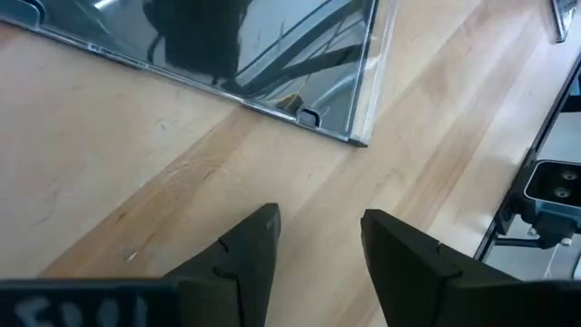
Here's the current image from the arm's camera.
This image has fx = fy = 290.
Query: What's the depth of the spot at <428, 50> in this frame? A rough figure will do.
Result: The camera is 15 centimetres from the spot at <428, 50>.
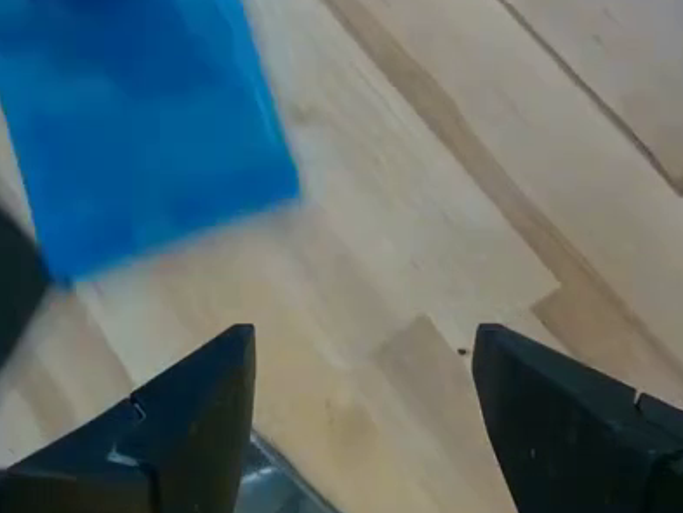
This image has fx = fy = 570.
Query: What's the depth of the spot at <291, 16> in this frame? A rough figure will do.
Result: The camera is 22 centimetres from the spot at <291, 16>.
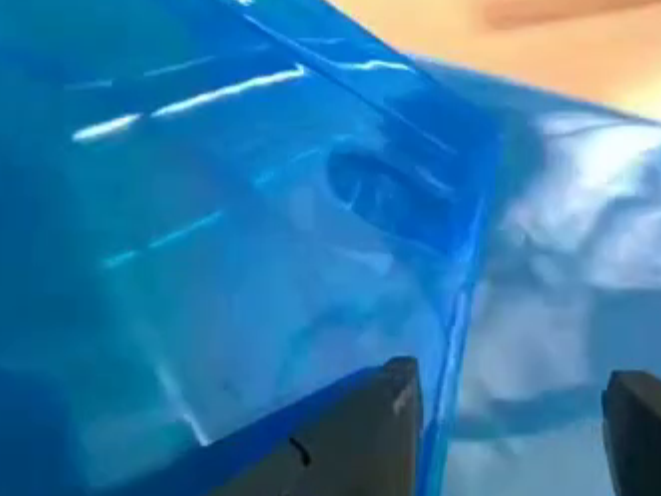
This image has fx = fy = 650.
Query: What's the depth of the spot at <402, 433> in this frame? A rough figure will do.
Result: The camera is 9 centimetres from the spot at <402, 433>.
